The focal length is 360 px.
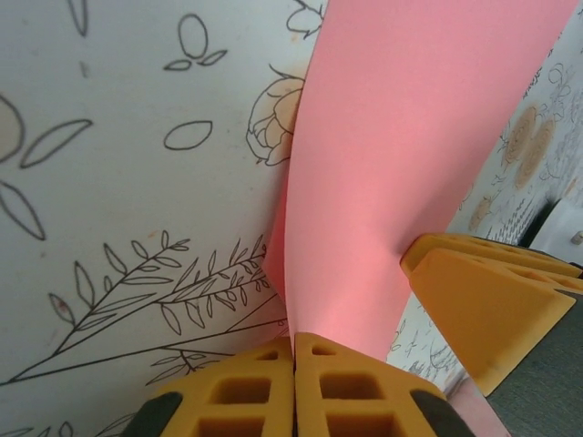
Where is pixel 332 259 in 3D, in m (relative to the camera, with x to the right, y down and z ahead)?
(0.012, 0.011, 0.098)

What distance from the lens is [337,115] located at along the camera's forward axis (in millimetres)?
75

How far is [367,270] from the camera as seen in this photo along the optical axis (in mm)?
115

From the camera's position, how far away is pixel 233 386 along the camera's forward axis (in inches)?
2.86

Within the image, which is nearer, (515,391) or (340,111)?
(340,111)

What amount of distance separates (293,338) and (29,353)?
0.175 feet

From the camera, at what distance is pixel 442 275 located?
0.371ft

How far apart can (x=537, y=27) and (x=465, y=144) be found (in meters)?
0.048

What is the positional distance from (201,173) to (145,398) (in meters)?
0.051

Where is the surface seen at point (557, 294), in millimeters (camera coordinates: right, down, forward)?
(70, 20, 92)

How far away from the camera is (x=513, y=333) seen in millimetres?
96

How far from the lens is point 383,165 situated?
3.75 inches

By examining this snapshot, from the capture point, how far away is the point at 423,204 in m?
0.123

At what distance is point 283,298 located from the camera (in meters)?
0.093

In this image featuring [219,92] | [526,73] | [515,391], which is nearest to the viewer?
[219,92]

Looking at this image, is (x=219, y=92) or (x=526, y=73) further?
(x=526, y=73)

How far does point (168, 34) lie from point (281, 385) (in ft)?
0.199

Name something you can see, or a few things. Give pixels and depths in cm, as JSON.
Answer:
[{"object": "sheet", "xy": [401, 137], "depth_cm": 9.5}]
